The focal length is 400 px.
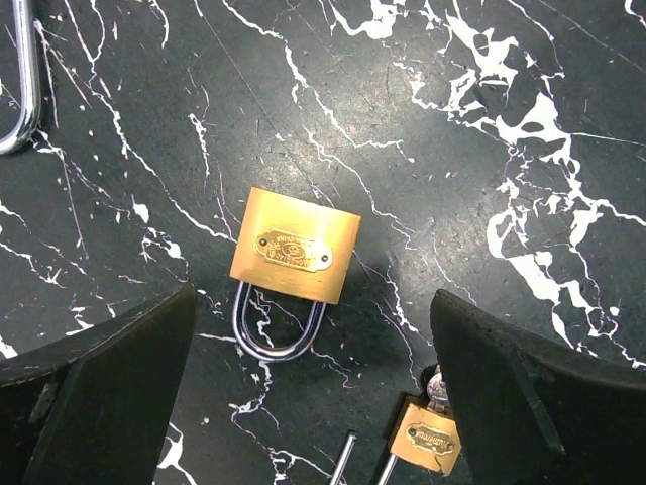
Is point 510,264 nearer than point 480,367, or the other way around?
point 480,367

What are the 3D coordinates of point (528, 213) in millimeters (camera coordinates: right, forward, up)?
(97, 179, 14)

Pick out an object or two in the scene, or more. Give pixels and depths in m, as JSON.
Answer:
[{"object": "smaller padlock", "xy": [428, 437], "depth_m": 0.176}, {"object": "marbled table", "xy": [525, 121], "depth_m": 0.174}]

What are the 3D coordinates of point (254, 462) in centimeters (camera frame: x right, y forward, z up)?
(-2.9, 18.9, -10.4)

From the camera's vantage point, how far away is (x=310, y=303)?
181 millimetres

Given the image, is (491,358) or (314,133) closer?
(491,358)

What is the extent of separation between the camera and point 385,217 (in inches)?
7.00

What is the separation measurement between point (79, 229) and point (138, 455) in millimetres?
113

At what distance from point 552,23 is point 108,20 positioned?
192mm

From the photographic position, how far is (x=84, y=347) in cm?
8.6

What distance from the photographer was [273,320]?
0.182m

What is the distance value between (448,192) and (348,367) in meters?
0.092

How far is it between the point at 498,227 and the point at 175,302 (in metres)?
0.141

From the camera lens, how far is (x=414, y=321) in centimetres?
18.3

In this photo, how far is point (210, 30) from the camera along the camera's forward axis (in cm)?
16.8

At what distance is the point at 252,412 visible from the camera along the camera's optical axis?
7.33 inches

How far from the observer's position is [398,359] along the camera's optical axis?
0.606 ft

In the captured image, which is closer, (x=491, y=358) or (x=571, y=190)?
(x=491, y=358)
